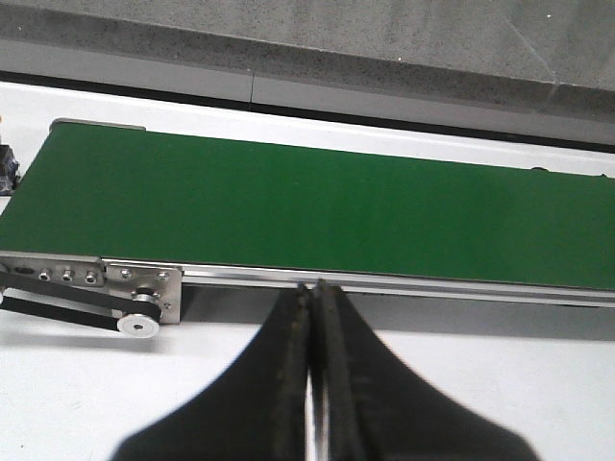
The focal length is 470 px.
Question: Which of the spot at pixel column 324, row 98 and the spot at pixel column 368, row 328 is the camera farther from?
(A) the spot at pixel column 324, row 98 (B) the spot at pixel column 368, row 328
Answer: (A)

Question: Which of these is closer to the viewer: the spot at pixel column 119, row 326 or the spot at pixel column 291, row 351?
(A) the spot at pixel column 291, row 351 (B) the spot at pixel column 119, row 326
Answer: (A)

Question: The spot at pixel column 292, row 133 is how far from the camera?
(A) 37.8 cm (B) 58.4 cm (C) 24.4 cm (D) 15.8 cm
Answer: (B)

